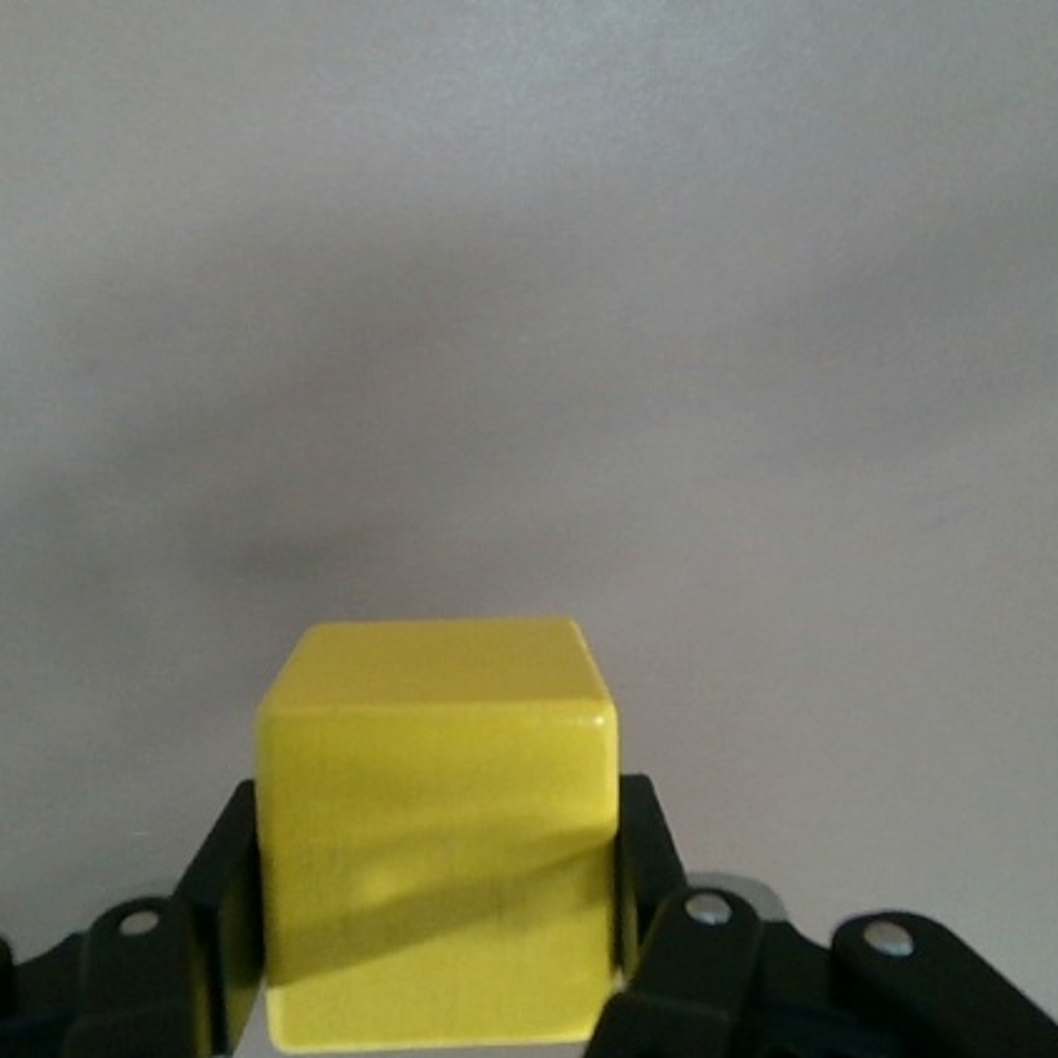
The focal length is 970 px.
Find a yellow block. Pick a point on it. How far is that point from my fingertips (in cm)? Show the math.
Where the fingertips would meet: at (446, 821), depth ≈ 16.4 cm
Yellow block: at (439, 765), depth ≈ 12.7 cm
Ahead = object depth - fingertip depth = 12.7 - 16.4 = -3.7 cm
Right of the fingertips ≈ 0.2 cm
Down from the fingertips ≈ -2.1 cm
Total distance = sqrt(ahead^2 + right^2 + down^2) = sqrt((-3.7)^2 + 0.2^2 + (-2.1)^2) = 4.3 cm
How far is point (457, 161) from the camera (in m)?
0.284
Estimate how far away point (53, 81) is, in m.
0.271
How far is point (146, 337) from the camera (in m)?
0.294
